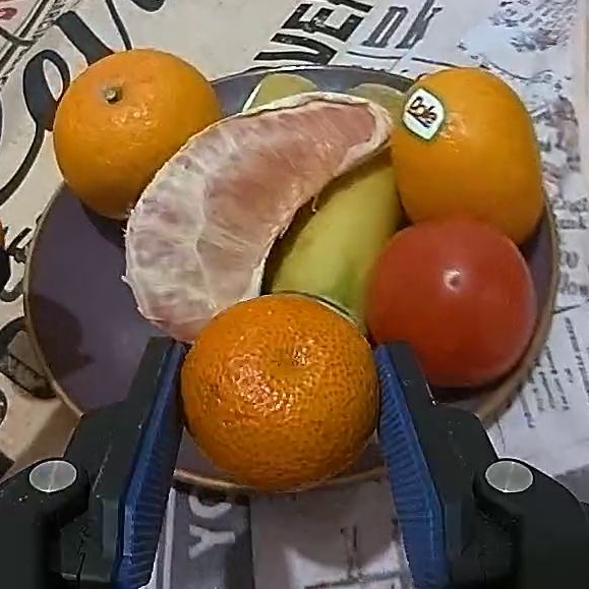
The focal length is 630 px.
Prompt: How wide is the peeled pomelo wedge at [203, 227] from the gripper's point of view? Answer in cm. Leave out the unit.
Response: 4.1

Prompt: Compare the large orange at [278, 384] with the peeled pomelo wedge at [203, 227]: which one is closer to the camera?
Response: large orange

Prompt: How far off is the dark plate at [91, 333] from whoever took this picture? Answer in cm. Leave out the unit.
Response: 21.4

